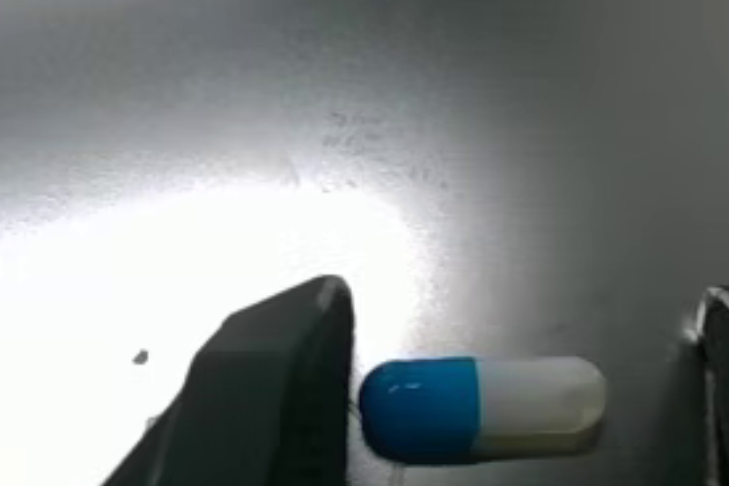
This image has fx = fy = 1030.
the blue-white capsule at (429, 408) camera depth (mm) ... 97
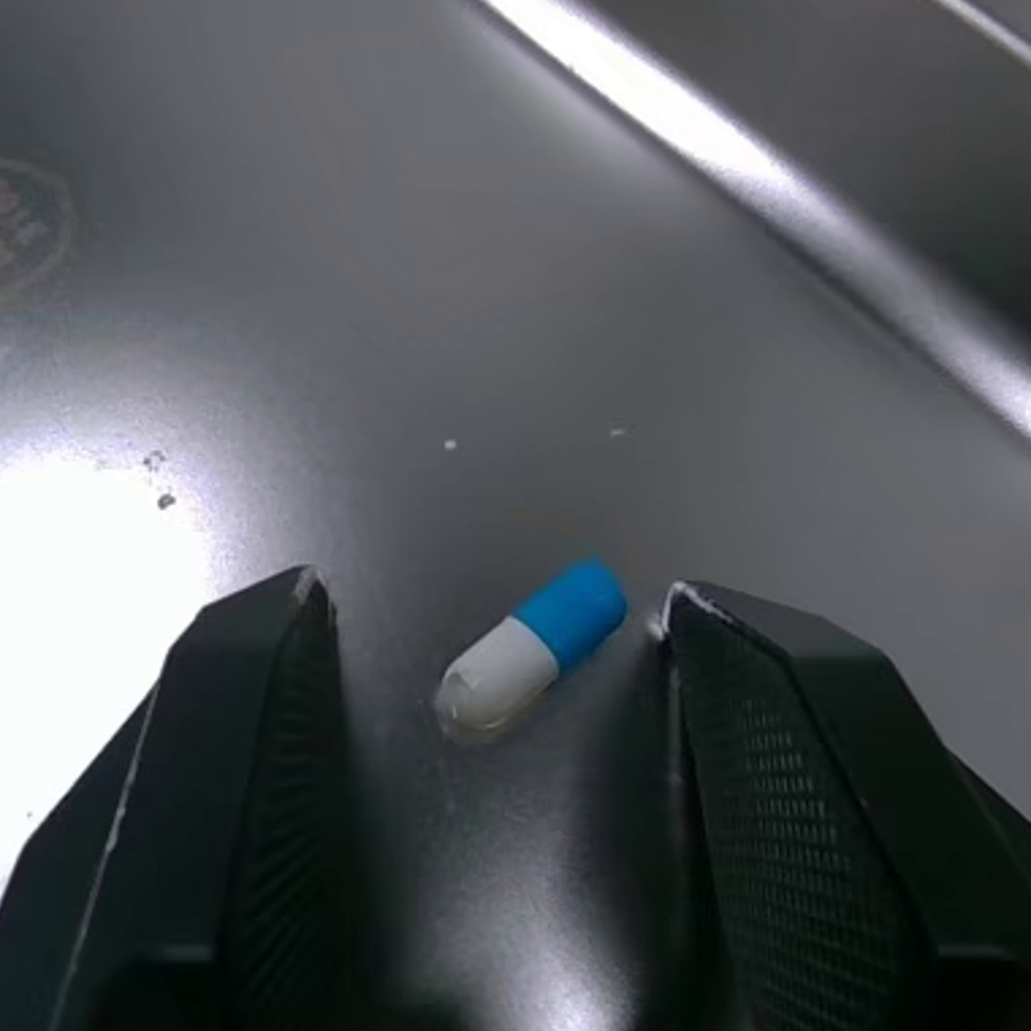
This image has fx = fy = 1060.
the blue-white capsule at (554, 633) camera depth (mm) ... 103
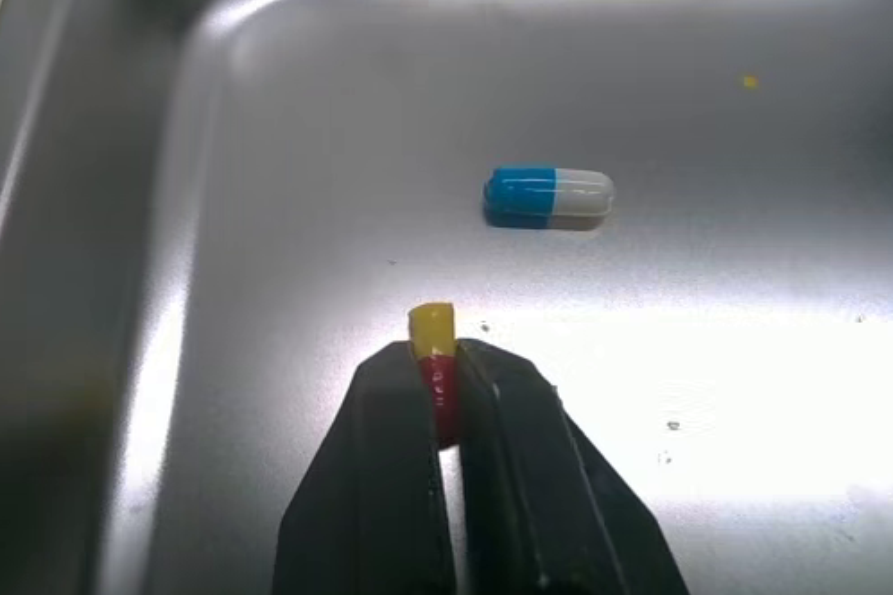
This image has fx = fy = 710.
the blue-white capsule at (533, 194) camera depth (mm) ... 107
